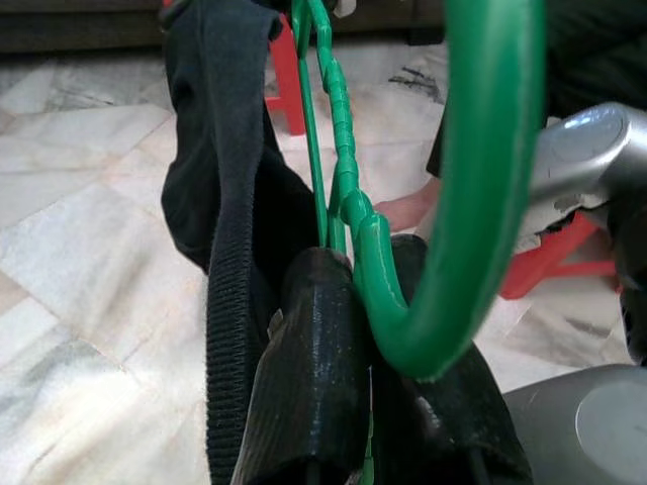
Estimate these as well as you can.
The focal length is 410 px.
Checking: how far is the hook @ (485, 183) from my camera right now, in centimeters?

5.2

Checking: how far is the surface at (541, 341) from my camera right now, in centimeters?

88.5

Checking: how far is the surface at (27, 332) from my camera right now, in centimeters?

84.0

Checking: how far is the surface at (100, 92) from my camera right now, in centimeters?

121.0

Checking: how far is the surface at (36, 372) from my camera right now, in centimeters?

80.0

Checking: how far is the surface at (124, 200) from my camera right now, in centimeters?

101.1

